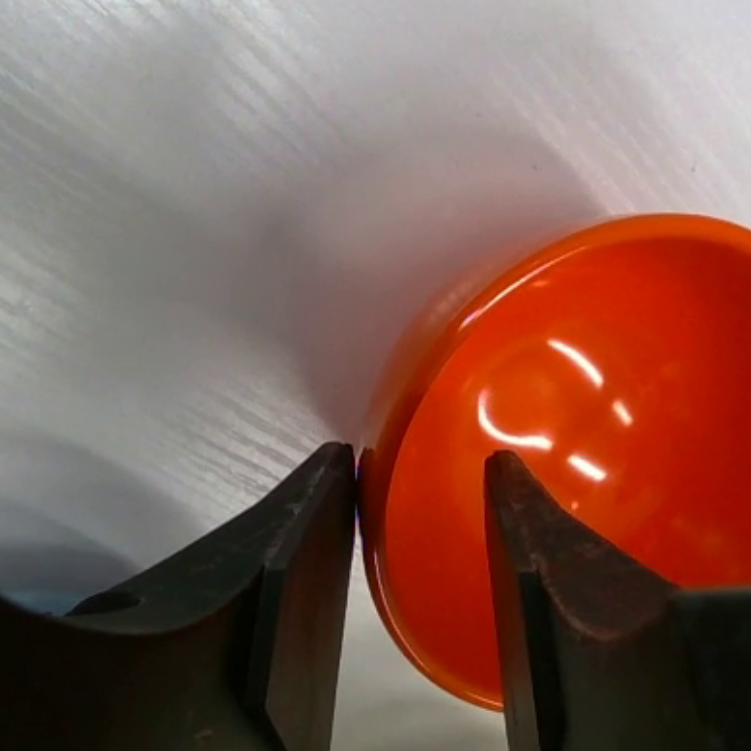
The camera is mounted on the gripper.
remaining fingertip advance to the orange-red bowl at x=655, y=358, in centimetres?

The orange-red bowl at x=655, y=358: 3.6 cm.

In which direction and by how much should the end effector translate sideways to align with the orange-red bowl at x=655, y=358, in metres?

About 0.055 m to the right.

